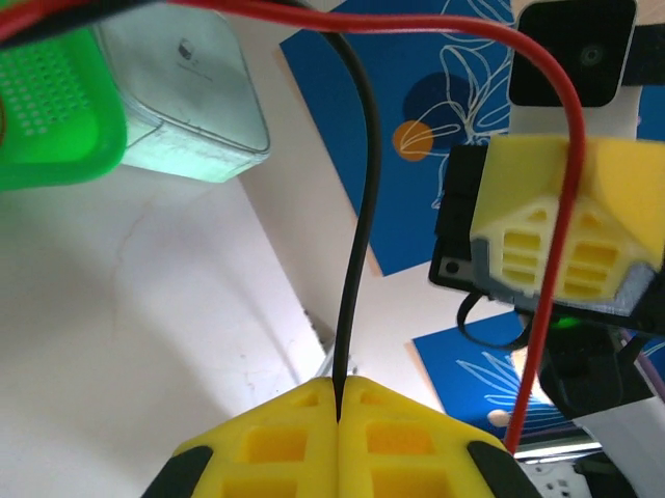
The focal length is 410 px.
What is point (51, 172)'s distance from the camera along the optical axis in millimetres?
269

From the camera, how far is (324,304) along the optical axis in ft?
2.478

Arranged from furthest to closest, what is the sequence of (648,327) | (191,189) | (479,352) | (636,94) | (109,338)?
(479,352), (191,189), (109,338), (636,94), (648,327)

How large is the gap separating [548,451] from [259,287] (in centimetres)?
50.0

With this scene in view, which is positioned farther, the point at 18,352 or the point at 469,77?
the point at 469,77

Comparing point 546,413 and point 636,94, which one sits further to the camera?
point 546,413

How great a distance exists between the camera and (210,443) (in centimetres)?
6.5

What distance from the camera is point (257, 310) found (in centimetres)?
56.9

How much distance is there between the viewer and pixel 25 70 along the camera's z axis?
0.336m

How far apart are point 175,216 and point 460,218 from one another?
397 millimetres

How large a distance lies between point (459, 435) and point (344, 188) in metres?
0.629

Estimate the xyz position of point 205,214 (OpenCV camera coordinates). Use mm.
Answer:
(-170, -45, 543)

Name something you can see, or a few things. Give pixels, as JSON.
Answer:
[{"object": "red cable", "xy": [536, 362]}, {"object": "black cable", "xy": [365, 206]}]

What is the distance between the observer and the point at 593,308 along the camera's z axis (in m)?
0.137

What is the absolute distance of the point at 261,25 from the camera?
2.114 ft

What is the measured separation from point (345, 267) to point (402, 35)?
375 mm

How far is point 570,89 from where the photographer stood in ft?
0.307

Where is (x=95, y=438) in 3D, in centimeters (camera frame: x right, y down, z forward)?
(-19.1, 15.3, 32.5)
